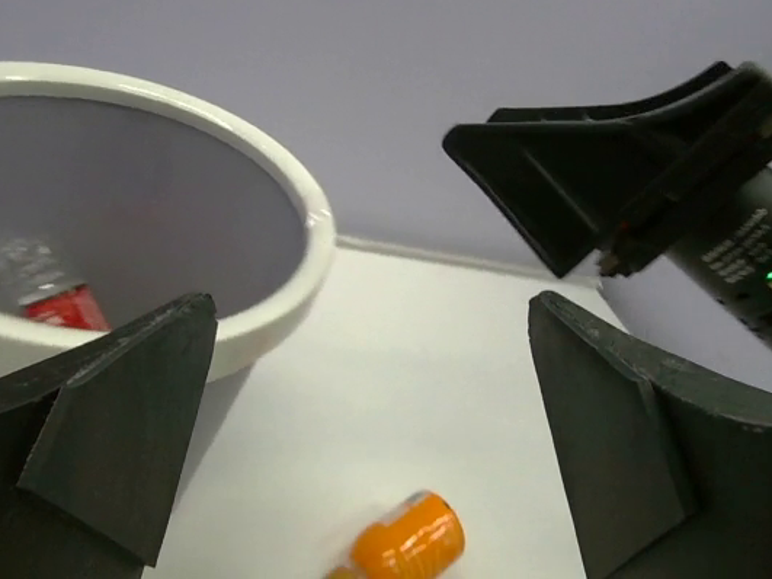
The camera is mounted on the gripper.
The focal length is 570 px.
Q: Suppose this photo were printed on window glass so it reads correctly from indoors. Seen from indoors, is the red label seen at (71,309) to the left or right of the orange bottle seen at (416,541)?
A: left
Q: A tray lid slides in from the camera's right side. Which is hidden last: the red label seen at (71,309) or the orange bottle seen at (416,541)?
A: the red label
